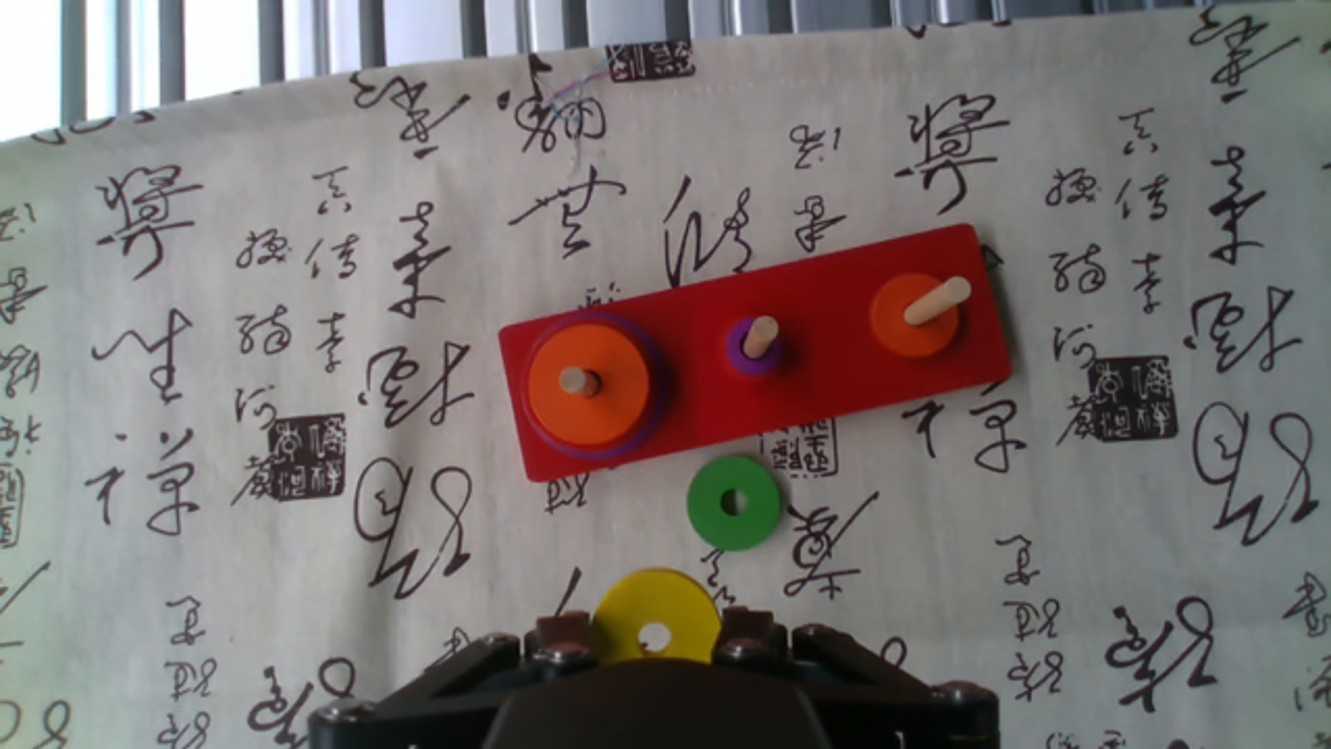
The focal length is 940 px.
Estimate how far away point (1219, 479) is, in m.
0.342
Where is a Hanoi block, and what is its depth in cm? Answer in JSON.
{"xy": [658, 394], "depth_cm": 33.7}
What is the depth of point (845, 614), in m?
0.342
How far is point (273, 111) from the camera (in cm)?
34.5
